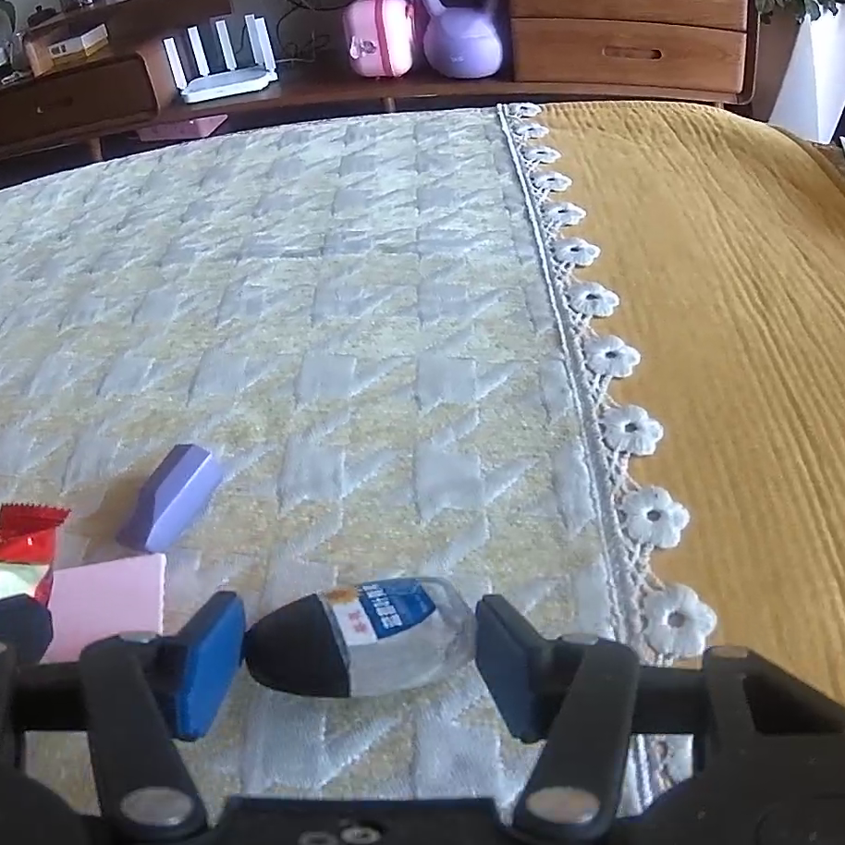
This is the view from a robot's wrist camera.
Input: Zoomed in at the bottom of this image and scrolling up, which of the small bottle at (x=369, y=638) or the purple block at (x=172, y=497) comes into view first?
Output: The small bottle
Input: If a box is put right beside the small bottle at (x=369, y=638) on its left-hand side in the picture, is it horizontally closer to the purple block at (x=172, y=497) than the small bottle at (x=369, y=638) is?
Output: Yes
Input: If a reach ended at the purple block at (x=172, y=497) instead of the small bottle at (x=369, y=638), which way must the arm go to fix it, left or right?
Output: Right
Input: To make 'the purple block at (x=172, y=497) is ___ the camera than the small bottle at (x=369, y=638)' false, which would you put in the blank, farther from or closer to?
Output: Closer to
